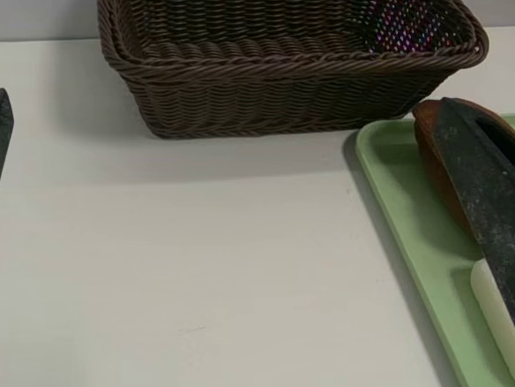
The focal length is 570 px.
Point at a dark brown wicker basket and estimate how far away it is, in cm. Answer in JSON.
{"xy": [286, 34], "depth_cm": 59.5}
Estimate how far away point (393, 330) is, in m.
0.358
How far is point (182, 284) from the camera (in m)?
0.383
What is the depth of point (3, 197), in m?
0.441
